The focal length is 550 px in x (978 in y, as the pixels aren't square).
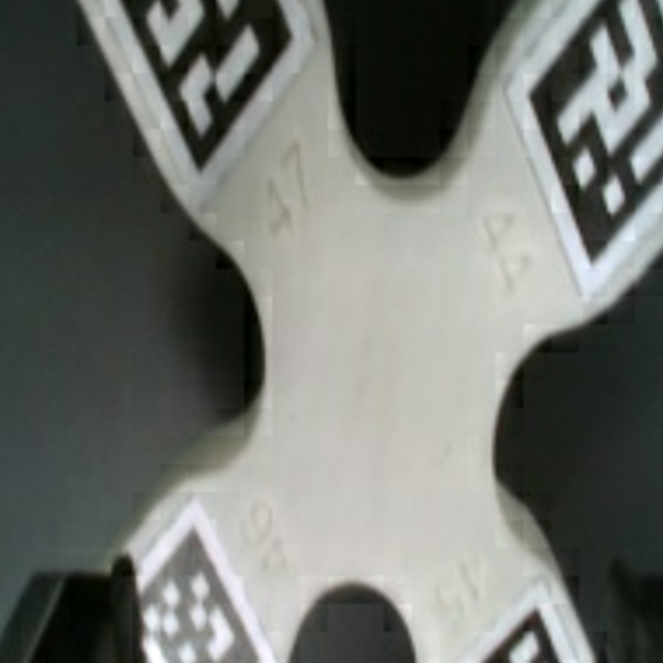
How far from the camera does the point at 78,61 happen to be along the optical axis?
127 mm

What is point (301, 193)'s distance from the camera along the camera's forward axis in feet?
0.299

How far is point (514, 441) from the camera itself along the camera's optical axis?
0.140m

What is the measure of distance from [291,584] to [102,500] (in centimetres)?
6.8

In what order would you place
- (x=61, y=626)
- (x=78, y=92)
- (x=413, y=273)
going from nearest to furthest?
1. (x=61, y=626)
2. (x=413, y=273)
3. (x=78, y=92)

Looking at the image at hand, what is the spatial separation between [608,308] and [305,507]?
0.082m

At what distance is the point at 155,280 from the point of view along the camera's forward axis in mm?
136

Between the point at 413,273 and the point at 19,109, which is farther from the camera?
the point at 19,109

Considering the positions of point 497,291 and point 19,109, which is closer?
point 497,291

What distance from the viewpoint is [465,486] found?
0.100 m

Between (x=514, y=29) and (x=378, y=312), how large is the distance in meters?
0.034

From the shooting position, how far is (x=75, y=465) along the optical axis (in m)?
0.145

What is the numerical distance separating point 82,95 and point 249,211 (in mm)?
60

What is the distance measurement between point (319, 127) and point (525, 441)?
8.0cm

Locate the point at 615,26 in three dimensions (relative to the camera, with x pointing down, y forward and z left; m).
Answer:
(-0.027, 0.086, -0.044)

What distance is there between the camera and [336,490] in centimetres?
10.1

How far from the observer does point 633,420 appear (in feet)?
0.456

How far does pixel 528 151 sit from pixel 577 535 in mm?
79

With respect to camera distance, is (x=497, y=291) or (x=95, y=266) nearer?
(x=497, y=291)

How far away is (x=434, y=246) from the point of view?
0.302 ft

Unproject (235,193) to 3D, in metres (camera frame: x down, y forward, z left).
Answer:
(-0.013, 0.091, 0.016)

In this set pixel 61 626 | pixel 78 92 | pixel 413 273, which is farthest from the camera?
pixel 78 92

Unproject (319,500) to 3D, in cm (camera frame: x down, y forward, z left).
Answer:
(1.7, 10.1, 0.2)
